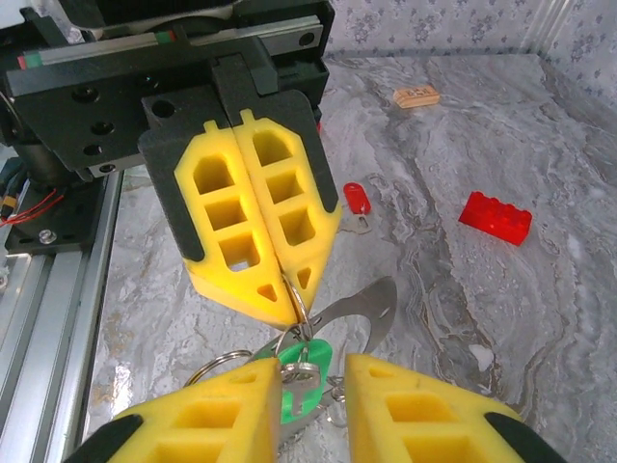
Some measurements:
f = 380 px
Has the green key near (307, 365) got more than 6 cm of space between it and the camera? (Y/N)

Y.

How far does the camera sit from the red key near (357, 200)? Measure in cm.

Approximately 40.0 cm.

From the camera's point of view, how much farther is the surface at (415, 55) than the surface at (507, 114)? Measure in cm.

Approximately 15.8 cm.

Given the surface at (496, 68) and the surface at (228, 129), return the one closer to the camera.

The surface at (228, 129).

Tell me how far into the scene the surface at (310, 230) sits, measured from the camera. Measure in cm.

Approximately 11.8 cm.

How far is the red key near (357, 200) to the surface at (507, 114)? Measure in cm.

Approximately 31.6 cm.

what is distance between the green key near (307, 365) and the surface at (415, 55)
Measure in cm.

Approximately 72.7 cm.

Let me check the distance from the surface at (228, 129) to the surface at (310, 230). Measure in cm.

Approximately 3.8 cm.

